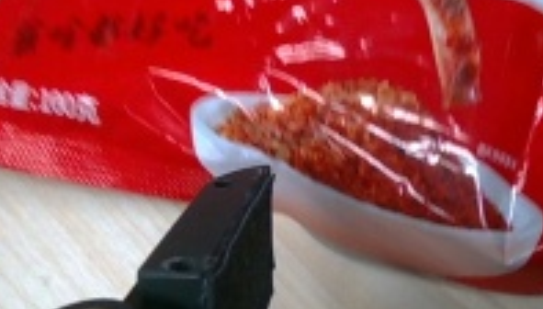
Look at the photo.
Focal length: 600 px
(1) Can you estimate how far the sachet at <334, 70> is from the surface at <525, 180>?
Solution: 4.6 cm.
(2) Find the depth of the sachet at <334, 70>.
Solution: 12.8 cm.
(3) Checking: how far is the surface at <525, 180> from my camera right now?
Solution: 11.4 cm.
